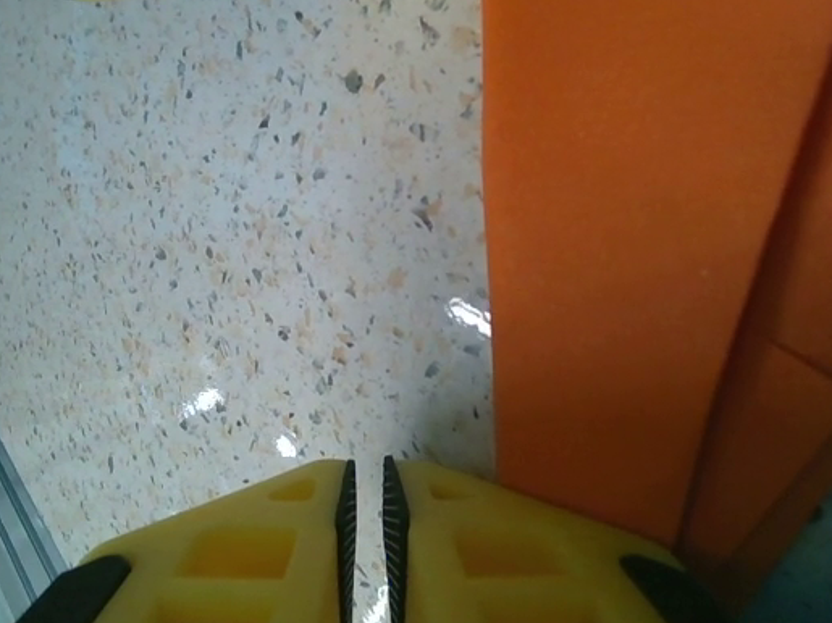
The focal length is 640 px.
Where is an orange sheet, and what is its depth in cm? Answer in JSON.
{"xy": [663, 0], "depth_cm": 6.3}
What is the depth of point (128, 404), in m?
0.17
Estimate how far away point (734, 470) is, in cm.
6.3
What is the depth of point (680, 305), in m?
0.06
